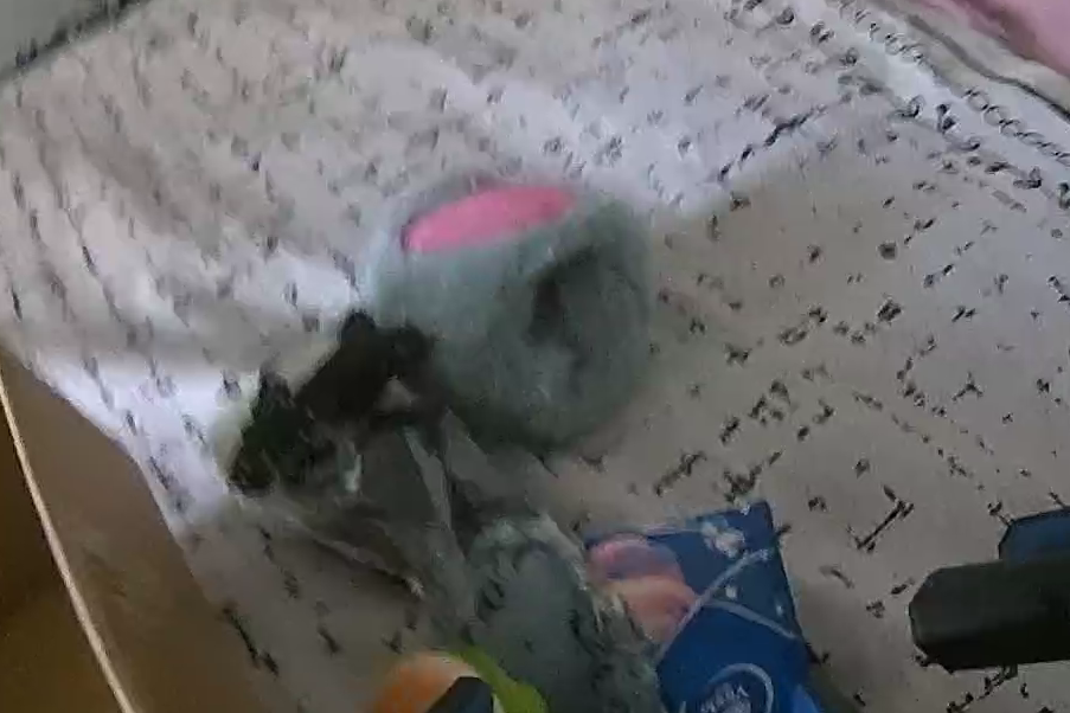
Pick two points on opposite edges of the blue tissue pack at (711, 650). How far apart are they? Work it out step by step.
Real span ≈ 3.9 cm
Endpoints: (659, 648), (807, 654)
Span in the image = √((807 − 659)² + (654 − 648)²) = 148 px
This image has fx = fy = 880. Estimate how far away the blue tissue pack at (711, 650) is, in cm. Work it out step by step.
Distance from the camera = focal length × real span / span in the image = 880 × 3.9 / 148 = 23.2 cm
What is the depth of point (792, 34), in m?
0.401
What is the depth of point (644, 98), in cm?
37.7
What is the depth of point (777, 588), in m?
0.232
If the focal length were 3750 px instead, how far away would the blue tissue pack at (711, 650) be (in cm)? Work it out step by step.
Distance from the camera = focal length × real span / span in the image = 3750 × 3.9 / 148 = 98.8 cm
